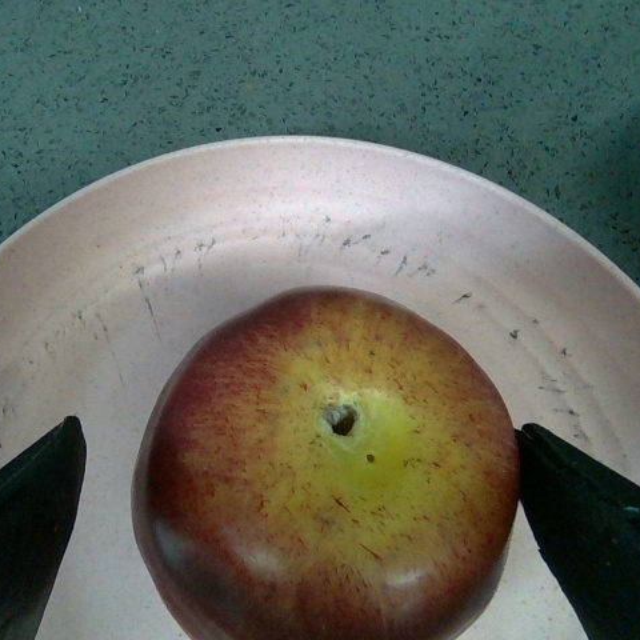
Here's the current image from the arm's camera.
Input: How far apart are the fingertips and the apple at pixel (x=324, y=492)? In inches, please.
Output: 0.9 in
